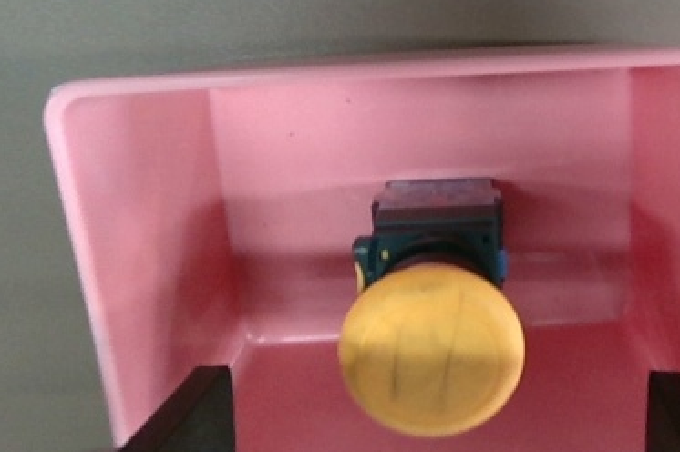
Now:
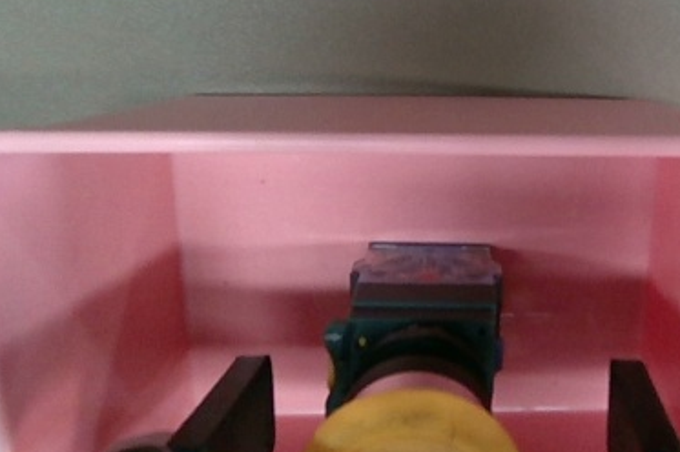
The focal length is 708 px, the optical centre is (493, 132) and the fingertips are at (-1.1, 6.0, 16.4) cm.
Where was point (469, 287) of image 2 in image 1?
[473, 207]
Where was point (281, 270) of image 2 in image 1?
[312, 215]
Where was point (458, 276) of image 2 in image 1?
[463, 200]
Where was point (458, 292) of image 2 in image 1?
[464, 211]
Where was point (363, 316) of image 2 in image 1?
[384, 232]
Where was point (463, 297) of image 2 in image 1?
[468, 214]
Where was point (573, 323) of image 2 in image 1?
[570, 252]
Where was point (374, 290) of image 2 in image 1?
[392, 214]
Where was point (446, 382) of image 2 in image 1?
[455, 267]
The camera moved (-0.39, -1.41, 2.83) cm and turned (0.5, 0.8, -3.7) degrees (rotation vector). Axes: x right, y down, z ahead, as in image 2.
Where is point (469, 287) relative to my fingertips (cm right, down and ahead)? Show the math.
Same point in image 1: (473, 207)
Lens distortion: small
Without the rotation = (473, 207) rotated by (-0.5, -0.8, 3.7) degrees = (458, 212)
Shift in y = 212 - 287 = -75 px
Pixels from centre = 212 - 132 = 80 px
Depth = (focal length · move down - pixels from centre · move ahead) / shift = (708 · (-1.41) - 80 · 2.83) / (-75) = (-998.28 - 226.4) / (-75) = -1224.68 / (-75) = 16.3 cm
Right of the camera = (x - centre x) · depth / focal length = (469 - 493) · 16.3 / 708 = -0.6 cm
Down from the camera = (y - centre y) · depth / focal length = (287 - 132) · 16.3 / 708 = 3.6 cm
Offset = (right, down, depth) - fingertips = (-0.6, 3.6, 16.3) - (-1.1, 6.0, 16.4) = (0.5, -2.4, -0.1) cm
Would the fingertips close on that exact spot? no
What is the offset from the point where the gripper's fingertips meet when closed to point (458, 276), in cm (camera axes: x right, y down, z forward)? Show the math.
Same point in image 1: (463, 200)
Lens distortion: small
Without the rotation = (463, 200) rotated by (-0.5, -0.8, 3.7) degrees = (449, 204)
Shift in y = 204 - 276 = -72 px
Pixels from centre = 204 - 132 = 72 px
Depth = (focal length · move down - pixels from centre · move ahead) / shift = (708 · (-1.41) - 72 · 2.83) / (-72) = (-998.28 - 203.76) / (-72) = -1202.04 / (-72) = 16.7 cm
Right of the camera = (x - centre x) · depth / focal length = (458 - 493) · 16.7 / 708 = -0.8 cm
Down from the camera = (y - centre y) · depth / focal length = (276 - 132) · 16.7 / 708 = 3.4 cm
Offset = (right, down, depth) - fingertips = (-0.8, 3.4, 16.7) - (-1.1, 6.0, 16.4) = (0.3, -2.6, 0.3) cm
Would the fingertips close on that exact spot? no
